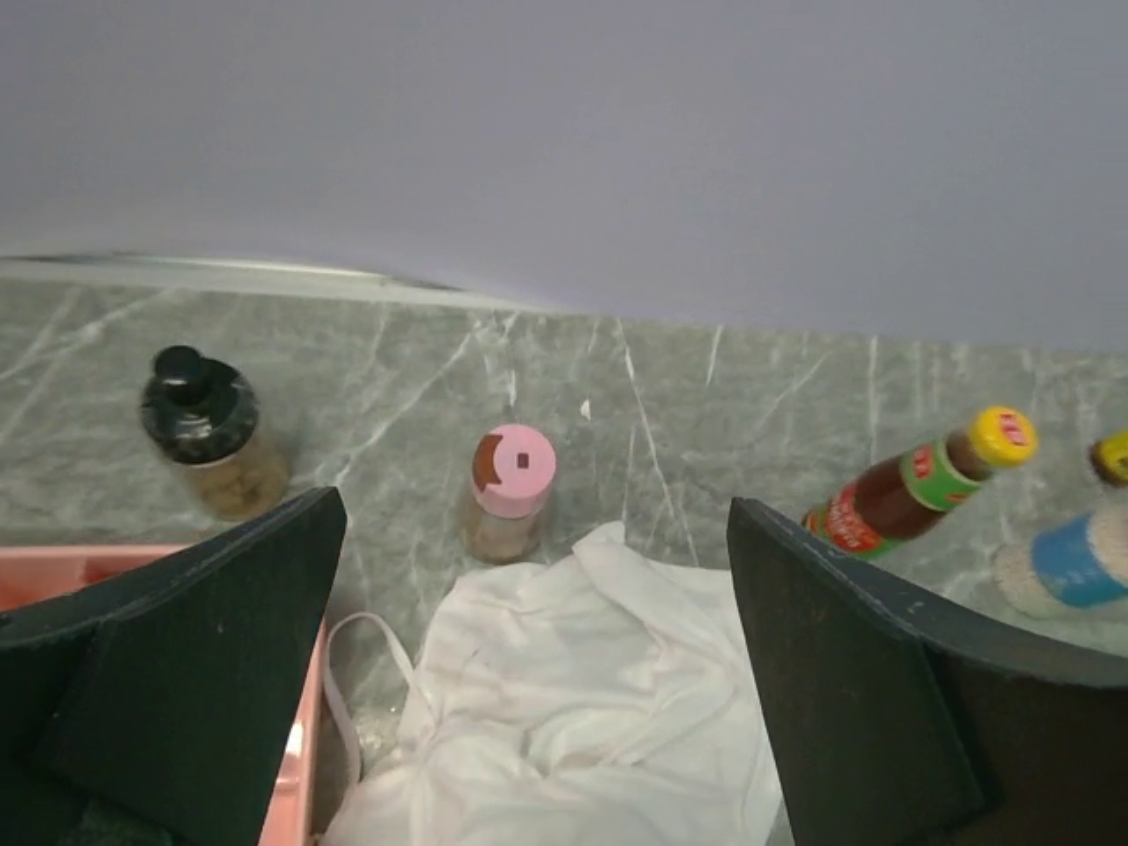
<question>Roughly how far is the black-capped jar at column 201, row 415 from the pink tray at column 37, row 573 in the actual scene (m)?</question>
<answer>They're about 0.119 metres apart.</answer>
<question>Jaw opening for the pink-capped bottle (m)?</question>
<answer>Around 0.045 metres, I'd say.</answer>
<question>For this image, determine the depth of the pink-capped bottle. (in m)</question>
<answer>About 0.394 metres.</answer>
